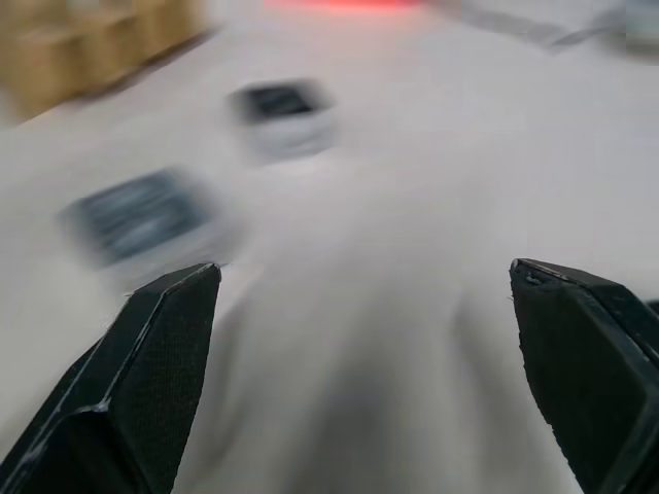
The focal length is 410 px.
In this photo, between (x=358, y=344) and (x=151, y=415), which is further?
(x=358, y=344)

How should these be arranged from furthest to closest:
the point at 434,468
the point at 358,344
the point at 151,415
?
the point at 358,344 > the point at 434,468 > the point at 151,415

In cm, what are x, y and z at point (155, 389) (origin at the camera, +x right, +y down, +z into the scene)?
(-2.7, 2.3, 6.6)

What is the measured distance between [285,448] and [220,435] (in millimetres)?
18

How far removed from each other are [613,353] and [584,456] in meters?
0.020

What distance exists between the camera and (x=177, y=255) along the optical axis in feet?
0.488

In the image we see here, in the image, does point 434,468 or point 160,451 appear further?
point 434,468

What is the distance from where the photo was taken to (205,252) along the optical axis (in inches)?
6.04

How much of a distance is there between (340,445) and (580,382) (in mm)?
66

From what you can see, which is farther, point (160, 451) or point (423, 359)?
point (423, 359)

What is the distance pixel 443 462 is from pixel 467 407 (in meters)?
0.019

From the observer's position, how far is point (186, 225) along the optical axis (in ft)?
0.524

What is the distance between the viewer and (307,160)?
0.694 feet

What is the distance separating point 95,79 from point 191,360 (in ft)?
0.778

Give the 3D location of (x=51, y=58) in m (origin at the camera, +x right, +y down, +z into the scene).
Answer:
(-0.152, -0.106, 0.226)

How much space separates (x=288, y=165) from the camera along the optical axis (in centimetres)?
20.6

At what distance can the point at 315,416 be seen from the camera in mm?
118

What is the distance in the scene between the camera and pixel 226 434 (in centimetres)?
11.1

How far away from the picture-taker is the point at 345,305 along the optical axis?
148mm

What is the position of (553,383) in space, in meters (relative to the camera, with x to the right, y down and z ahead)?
(0.045, 0.027, 0.078)

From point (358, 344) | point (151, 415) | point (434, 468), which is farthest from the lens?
point (358, 344)

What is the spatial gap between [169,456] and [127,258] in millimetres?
94

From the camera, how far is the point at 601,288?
0.073 m
